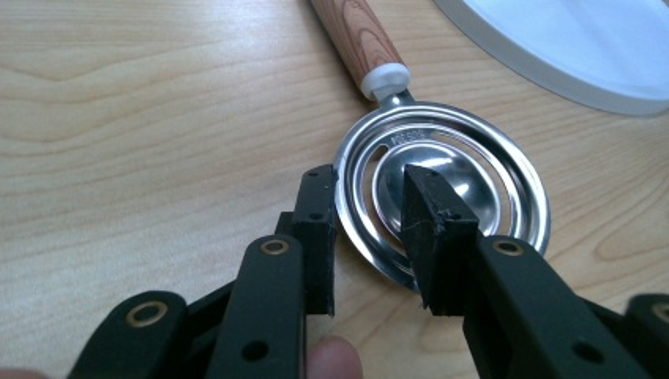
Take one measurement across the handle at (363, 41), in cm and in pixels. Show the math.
Actual size ≈ 2.0 cm
Opposite edges: (341, 55), (383, 30)
Apparent size = sqrt((383 - 341)^2 + (55 - 30)^2) = 49 px
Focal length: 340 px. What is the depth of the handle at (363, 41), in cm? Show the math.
Depth = focal length * actual size / apparent size = 340 * 2.0 / 49 = 13.9 cm
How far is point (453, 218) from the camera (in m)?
0.075
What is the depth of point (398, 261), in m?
0.101
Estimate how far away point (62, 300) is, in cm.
8.5
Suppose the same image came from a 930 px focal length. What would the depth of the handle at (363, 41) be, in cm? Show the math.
Depth = focal length * actual size / apparent size = 930 * 2.0 / 49 = 38.0 cm
